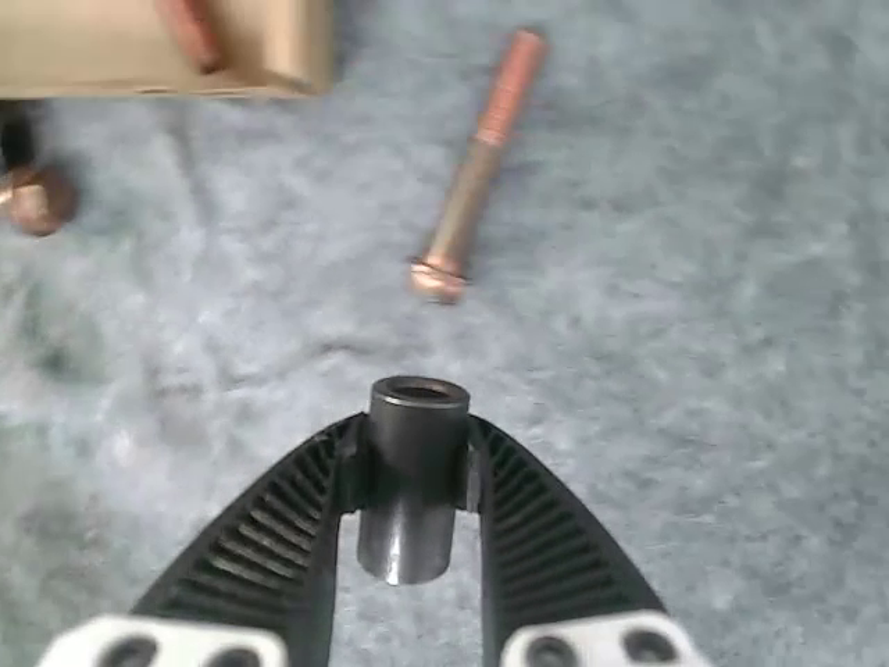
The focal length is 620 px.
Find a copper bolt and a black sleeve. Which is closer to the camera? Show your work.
Copper bolt: at (479, 167), depth ≈ 17.8 cm
Black sleeve: at (413, 487), depth ≈ 11.5 cm
Depths: 11.5 < 17.8
Answer: black sleeve
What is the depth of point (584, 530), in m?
0.095
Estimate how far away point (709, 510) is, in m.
0.193
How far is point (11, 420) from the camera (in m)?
0.212
